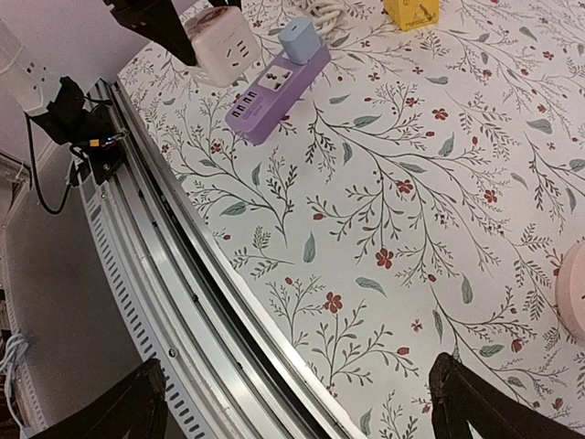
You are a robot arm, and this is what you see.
When the floral table cover at <400, 224> and the purple power strip are compared, the object closer to the robot's fingertips is the floral table cover.
Of the two objects the white cube adapter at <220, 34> and the small yellow cube at <411, 14>, the farther one from the fingertips is the small yellow cube.
